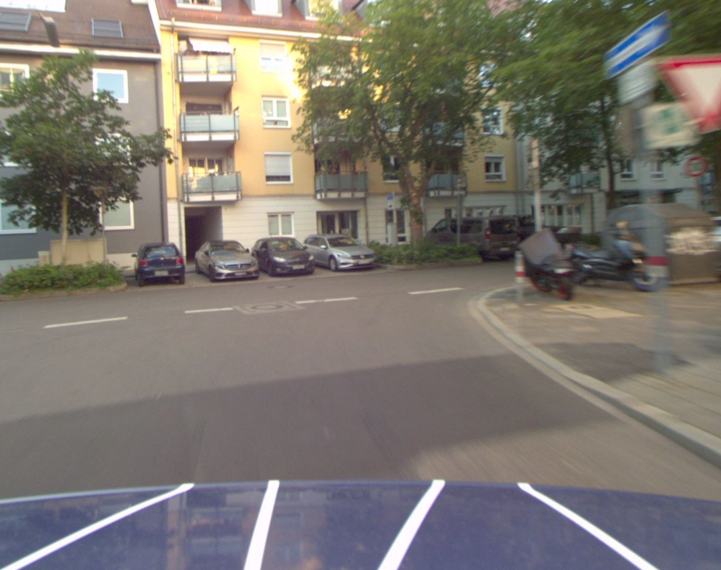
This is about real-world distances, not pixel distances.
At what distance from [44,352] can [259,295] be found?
21.3ft

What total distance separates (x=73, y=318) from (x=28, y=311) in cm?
239

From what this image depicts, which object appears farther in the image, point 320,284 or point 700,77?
point 320,284

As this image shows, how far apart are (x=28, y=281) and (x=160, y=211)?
8.32 m

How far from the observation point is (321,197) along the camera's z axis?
2442 cm

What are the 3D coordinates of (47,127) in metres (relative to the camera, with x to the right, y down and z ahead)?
(-10.02, -4.98, 13.72)

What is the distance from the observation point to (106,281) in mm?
15072

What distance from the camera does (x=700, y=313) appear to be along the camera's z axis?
9.24m

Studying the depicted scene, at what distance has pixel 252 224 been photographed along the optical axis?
23.4 metres

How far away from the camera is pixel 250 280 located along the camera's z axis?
18234mm

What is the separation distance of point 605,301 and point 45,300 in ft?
48.7

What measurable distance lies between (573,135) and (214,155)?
1946 cm

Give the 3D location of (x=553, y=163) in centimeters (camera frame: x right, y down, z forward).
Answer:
(1010, -667, 2822)

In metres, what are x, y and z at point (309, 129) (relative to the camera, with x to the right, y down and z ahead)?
(-2.28, -6.57, 20.03)

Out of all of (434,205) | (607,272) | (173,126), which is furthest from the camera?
(434,205)

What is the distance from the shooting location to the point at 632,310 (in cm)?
945

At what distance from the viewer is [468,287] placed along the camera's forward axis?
1400 cm

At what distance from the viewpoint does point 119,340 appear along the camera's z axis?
303 inches

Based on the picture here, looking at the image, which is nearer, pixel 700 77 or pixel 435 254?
pixel 700 77

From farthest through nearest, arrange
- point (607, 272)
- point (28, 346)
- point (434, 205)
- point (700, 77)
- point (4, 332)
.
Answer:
point (434, 205)
point (607, 272)
point (4, 332)
point (28, 346)
point (700, 77)

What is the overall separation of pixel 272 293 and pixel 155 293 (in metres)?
4.51

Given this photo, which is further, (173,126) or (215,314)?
(173,126)

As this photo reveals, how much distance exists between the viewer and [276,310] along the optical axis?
33.7ft
